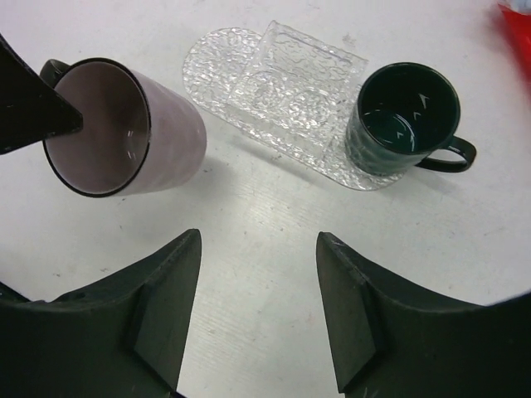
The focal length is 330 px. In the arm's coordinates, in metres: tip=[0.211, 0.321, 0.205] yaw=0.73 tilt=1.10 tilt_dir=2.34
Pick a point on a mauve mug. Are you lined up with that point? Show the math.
Mauve mug: at (126, 108)
Going straight down, the gripper lands at: (271, 259)
Gap right in the image ~ -0.115 m
Gap up in the image ~ 0.115 m
Image right, in the arm's axes = (cos(yaw), sin(yaw)) = (cos(0.73), sin(0.73)) = (0.745, 0.667)
Image up, in the arm's axes = (-sin(yaw), cos(yaw)) = (-0.667, 0.745)
Move = gap right * image right + gap up * image up = -0.115 * (0.745, 0.667) + 0.115 * (-0.667, 0.745) = (-0.162, 0.009) m
New position = tip + move = (0.211, 0.321) + (-0.162, 0.009) = (0.049, 0.330) m
Length of the move = sqrt((-0.162)**2 + 0.009**2) = 0.162 m
Lined up (within 0.02 m)? 0.162 >= 0.02, so no
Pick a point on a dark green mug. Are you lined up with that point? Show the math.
Dark green mug: at (406, 114)
Going straight down, the gripper lands at: (271, 259)
Gap right in the image ~ 0.145 m
Gap up in the image ~ 0.151 m
Image right, in the arm's axes = (cos(yaw), sin(yaw)) = (cos(0.73), sin(0.73)) = (0.745, 0.667)
Image up, in the arm's axes = (-sin(yaw), cos(yaw)) = (-0.667, 0.745)
Move = gap right * image right + gap up * image up = 0.145 * (0.745, 0.667) + 0.151 * (-0.667, 0.745) = (0.007, 0.209) m
New position = tip + move = (0.211, 0.321) + (0.007, 0.209) = (0.218, 0.530) m
Length of the move = sqrt(0.007**2 + 0.209**2) = 0.209 m
Lined up (within 0.02 m)? 0.209 >= 0.02, so no
